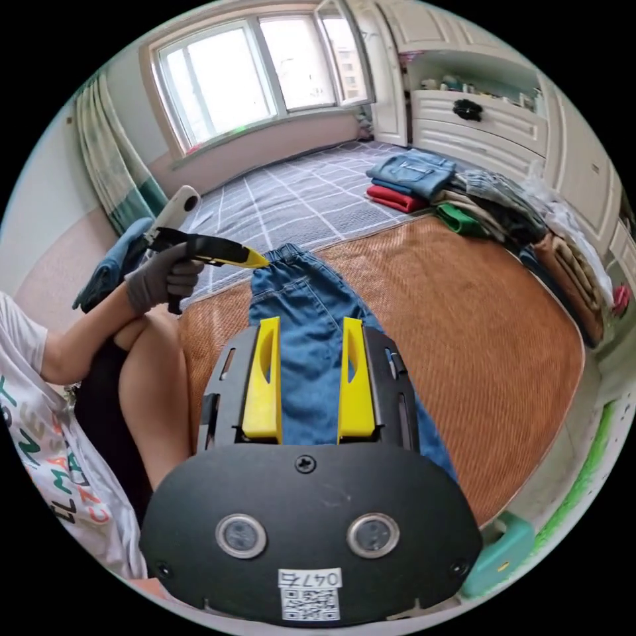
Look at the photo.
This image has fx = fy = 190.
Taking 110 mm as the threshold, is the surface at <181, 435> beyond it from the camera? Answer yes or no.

yes

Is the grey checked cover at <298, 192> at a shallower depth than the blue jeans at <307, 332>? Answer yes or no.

no

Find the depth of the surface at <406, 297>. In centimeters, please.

35.8

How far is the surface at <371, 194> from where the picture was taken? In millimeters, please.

607

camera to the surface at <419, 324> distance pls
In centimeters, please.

31.9

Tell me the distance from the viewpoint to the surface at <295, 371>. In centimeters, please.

28.6

